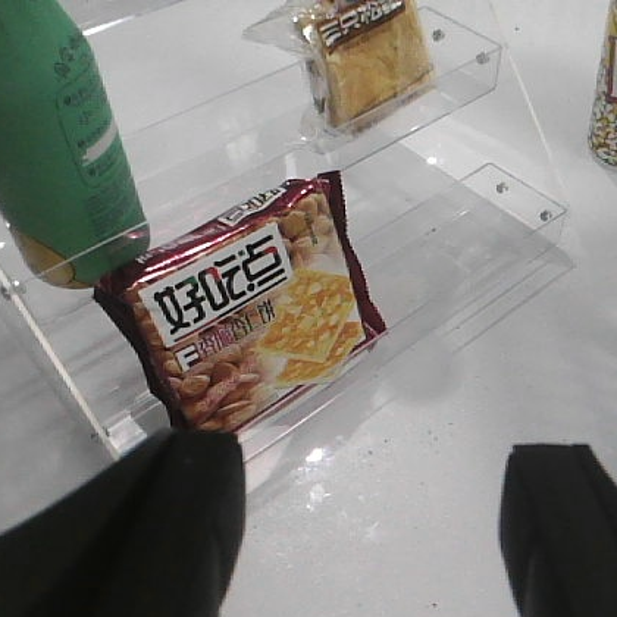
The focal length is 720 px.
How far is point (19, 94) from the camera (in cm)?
29.6
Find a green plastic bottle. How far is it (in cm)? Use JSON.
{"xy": [18, 80], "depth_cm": 29.3}
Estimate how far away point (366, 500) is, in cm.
40.3
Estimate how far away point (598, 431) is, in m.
0.433
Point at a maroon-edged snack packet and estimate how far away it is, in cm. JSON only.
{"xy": [243, 315], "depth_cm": 38.1}
